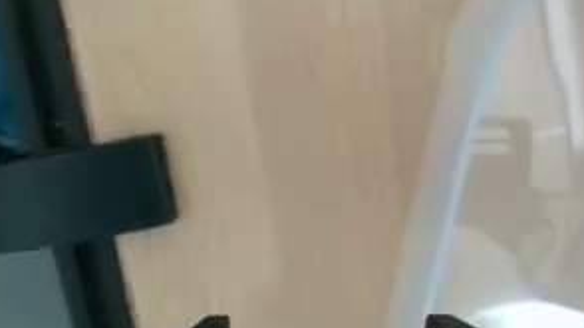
The distance from the camera to the spot at pixel (169,199) is 18 centimetres.
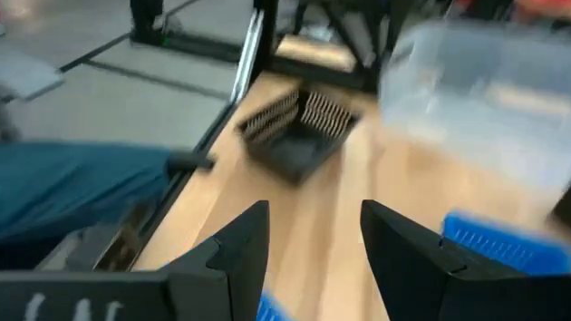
The distance from the camera to the spot at pixel (52,47) is 223 centimetres.
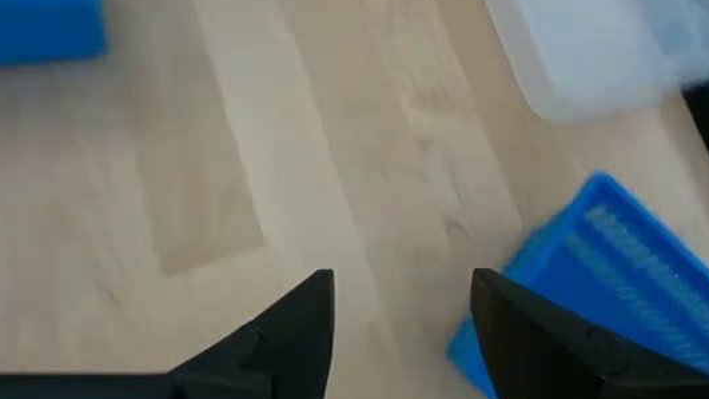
The distance from the camera to the spot at pixel (293,368) is 7 centimetres.
